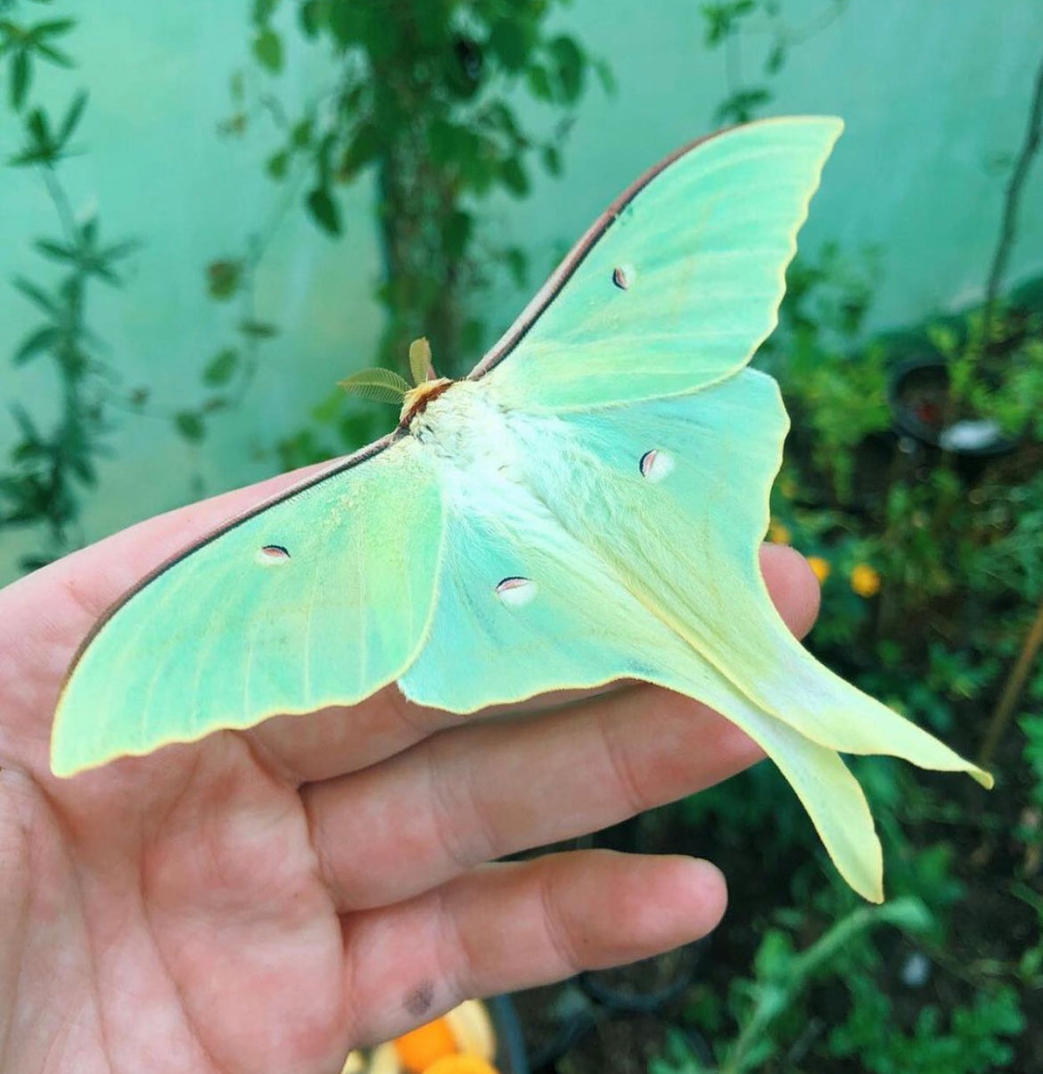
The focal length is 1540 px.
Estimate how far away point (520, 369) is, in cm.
19.4
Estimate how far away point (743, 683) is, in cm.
17.2
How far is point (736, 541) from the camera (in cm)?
17.9
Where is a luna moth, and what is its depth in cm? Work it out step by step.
Location: (535, 517)
Opposite edges: (52, 761), (780, 401)
Span in the image = sqrt((780 - 52)^2 + (761 - 401)^2) = 812 px
Actual span ≈ 9.5 cm
Depth = focal length * actual span / span in the image = 1540 * 9.5 / 812 = 18.0 cm
